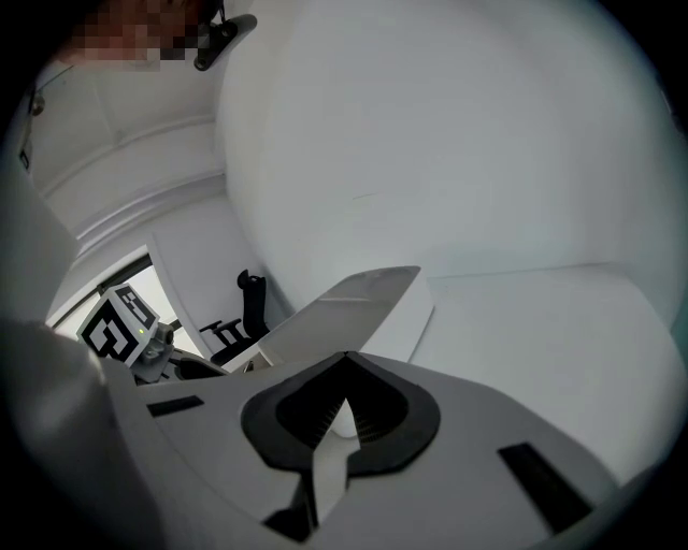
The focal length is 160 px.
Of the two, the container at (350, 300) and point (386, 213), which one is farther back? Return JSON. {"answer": "point (386, 213)"}
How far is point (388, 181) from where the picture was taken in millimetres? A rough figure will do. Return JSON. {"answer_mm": 341}
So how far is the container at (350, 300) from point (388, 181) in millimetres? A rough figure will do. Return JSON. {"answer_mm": 289}
